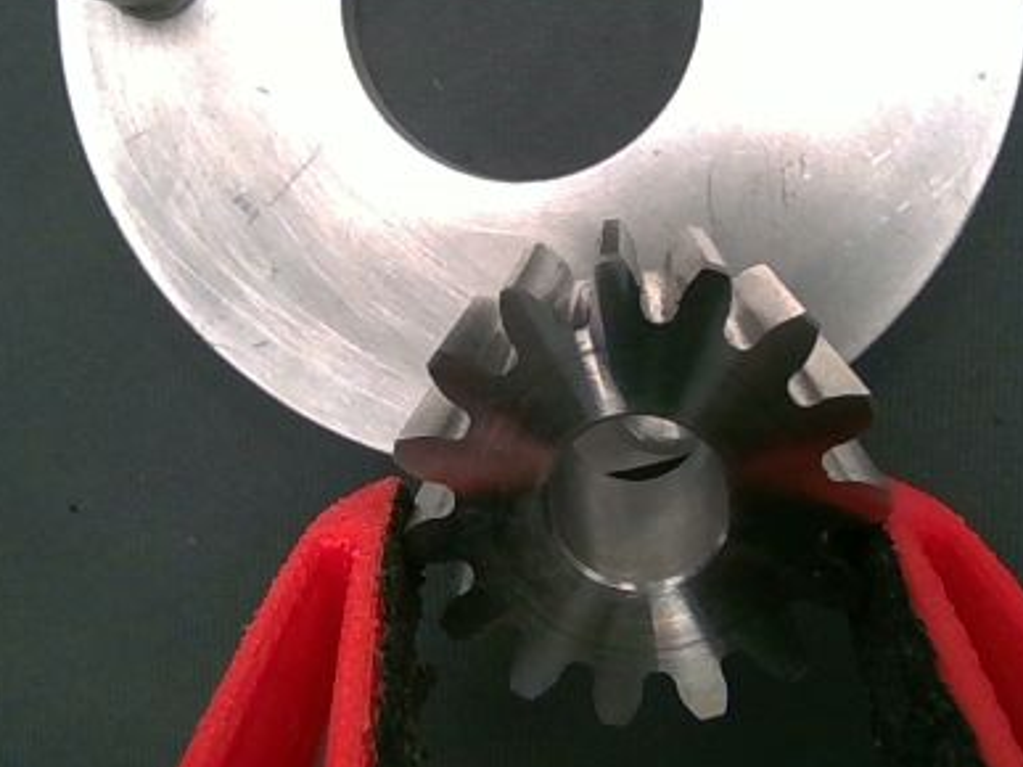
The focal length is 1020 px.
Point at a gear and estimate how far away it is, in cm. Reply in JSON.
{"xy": [699, 398], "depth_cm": 8.3}
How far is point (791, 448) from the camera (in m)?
0.083
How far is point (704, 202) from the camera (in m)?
0.142
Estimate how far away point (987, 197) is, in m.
0.143
